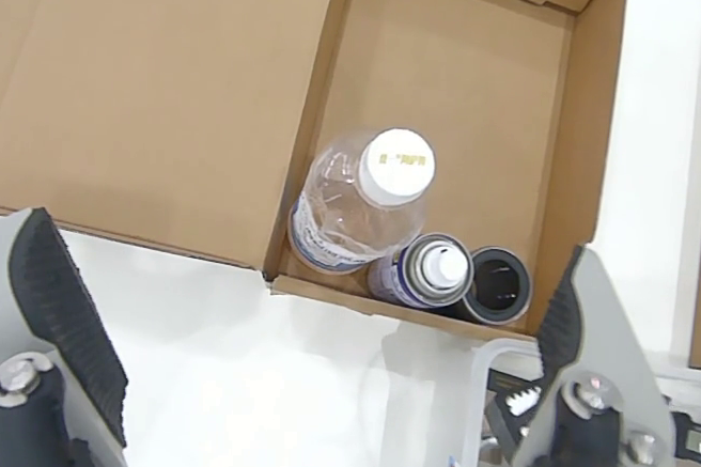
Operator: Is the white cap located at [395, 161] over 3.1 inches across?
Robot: No.
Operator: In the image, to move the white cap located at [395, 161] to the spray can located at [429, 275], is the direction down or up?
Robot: Down.
